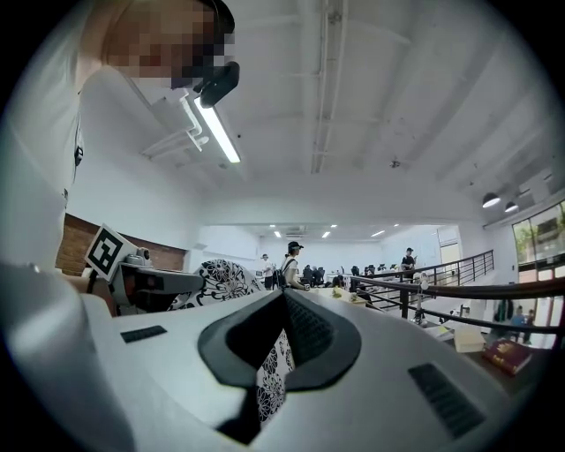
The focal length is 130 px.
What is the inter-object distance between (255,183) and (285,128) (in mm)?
1500

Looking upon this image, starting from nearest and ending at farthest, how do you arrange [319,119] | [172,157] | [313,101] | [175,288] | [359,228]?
1. [175,288]
2. [313,101]
3. [319,119]
4. [172,157]
5. [359,228]

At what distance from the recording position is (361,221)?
2711mm

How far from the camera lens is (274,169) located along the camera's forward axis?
311.3 cm

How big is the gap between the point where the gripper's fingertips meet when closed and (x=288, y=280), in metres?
1.83

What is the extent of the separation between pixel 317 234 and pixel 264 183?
2872 millimetres

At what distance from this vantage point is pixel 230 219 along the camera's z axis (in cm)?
298.5

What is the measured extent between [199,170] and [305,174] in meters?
2.51

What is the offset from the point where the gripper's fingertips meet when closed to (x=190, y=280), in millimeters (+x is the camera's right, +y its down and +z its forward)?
(-136, 32, 61)

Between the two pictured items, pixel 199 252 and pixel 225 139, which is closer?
pixel 225 139

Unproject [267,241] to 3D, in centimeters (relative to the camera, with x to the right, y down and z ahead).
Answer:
(-67.9, 70.1, 528.8)

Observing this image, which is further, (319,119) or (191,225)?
(191,225)

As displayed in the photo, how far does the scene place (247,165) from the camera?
115.53 inches

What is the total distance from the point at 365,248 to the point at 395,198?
2933mm

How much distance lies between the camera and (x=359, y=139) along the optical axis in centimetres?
221.1

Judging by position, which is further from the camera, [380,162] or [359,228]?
[359,228]

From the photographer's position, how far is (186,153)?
2.12 metres

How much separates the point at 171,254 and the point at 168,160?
6.563 feet

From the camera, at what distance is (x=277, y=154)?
265.8cm

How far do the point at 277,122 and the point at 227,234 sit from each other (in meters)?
3.86

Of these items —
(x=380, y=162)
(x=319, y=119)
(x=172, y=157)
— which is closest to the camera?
(x=319, y=119)

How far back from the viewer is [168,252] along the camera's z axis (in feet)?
7.43

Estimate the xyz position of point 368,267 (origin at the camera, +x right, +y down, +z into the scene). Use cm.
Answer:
(354.9, 182.6, 496.4)

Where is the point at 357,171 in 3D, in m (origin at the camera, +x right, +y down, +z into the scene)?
(1.836, -1.316, 2.974)

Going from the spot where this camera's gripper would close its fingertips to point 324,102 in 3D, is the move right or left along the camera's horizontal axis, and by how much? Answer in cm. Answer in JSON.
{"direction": "right", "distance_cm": 60.5}

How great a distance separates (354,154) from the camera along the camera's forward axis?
2551 mm

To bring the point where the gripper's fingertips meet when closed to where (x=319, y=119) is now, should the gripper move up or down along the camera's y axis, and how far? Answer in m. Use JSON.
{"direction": "up", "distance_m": 1.687}
